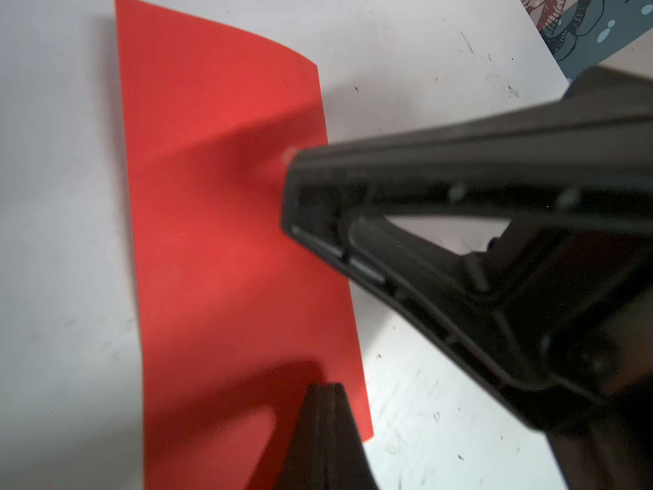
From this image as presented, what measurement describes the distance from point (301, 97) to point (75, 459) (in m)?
0.138

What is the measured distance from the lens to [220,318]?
0.091 metres

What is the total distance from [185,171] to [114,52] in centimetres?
4.7

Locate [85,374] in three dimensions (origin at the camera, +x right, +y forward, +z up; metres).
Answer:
(-0.064, 0.074, -0.032)

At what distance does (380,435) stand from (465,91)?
235mm

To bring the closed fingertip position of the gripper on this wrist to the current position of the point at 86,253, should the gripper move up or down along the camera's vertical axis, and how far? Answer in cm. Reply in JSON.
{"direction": "up", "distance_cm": 4.6}

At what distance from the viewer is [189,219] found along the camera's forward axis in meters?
0.092

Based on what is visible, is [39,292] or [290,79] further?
[290,79]

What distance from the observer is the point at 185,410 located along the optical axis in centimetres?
8.1

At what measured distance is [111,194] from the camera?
0.278ft

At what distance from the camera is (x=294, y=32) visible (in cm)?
14.1

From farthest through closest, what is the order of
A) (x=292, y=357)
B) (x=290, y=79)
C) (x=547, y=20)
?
(x=547, y=20) > (x=290, y=79) > (x=292, y=357)

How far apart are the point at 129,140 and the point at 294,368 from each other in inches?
3.57

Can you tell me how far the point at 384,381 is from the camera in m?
0.117

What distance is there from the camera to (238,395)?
3.47 inches

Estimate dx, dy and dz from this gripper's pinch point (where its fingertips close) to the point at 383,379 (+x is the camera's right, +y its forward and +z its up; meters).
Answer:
(0.024, 0.021, -0.005)

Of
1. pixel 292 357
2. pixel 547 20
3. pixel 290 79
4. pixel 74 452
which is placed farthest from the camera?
pixel 547 20

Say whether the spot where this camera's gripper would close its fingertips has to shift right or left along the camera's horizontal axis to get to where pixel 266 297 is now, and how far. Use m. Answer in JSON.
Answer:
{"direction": "left", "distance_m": 0.023}

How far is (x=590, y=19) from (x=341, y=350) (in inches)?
22.51

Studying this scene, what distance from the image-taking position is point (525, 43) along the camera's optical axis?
32.8 centimetres

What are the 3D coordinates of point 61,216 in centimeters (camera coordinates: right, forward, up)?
(-7.5, 7.8, 0.8)

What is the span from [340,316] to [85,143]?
0.103m

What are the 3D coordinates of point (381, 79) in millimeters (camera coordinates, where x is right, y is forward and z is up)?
(34, 168, 96)

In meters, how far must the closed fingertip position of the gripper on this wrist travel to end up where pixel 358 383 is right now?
0.020

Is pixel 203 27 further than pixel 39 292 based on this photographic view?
Yes

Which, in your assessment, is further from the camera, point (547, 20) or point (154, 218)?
point (547, 20)

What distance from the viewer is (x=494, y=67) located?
26.2 centimetres
